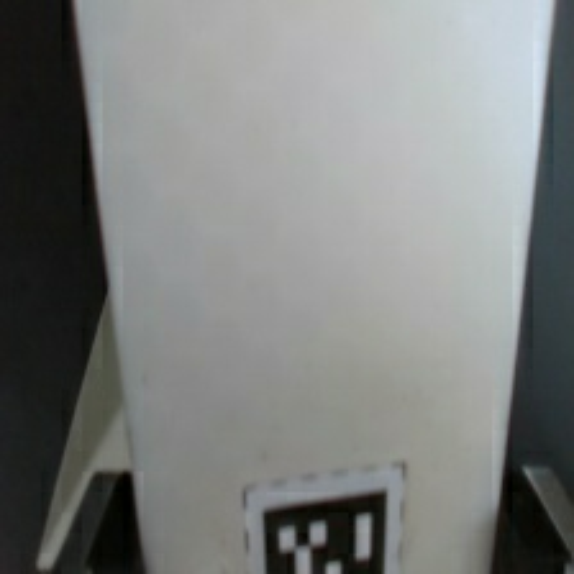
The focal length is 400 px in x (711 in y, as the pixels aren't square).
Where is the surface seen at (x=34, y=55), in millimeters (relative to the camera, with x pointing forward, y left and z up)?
(193, 122, 61)

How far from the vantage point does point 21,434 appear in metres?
0.23

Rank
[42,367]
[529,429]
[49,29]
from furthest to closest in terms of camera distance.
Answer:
1. [529,429]
2. [42,367]
3. [49,29]

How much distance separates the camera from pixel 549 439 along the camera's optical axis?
0.31 m

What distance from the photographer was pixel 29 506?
0.24 m

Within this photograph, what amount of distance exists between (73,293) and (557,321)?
1.043ft

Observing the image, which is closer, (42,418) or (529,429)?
(42,418)

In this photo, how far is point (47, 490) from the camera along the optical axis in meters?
0.24

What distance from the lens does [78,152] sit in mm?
206

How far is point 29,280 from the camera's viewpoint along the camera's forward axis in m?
0.21

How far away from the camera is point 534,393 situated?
30.2 cm

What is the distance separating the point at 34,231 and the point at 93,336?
0.139ft

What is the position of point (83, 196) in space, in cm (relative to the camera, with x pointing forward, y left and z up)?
(21.0, 10.8, 2.5)

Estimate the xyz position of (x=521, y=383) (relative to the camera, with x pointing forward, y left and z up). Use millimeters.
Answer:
(297, -168, -41)

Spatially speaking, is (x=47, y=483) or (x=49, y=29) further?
(x=47, y=483)

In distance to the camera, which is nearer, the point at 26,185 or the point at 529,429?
the point at 26,185

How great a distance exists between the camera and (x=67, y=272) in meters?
0.22

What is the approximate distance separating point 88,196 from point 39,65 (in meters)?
0.04

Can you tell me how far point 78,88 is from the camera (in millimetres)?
200

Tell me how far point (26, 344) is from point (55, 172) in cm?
5.7

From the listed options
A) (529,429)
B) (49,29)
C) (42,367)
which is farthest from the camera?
(529,429)

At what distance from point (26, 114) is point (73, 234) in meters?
0.04
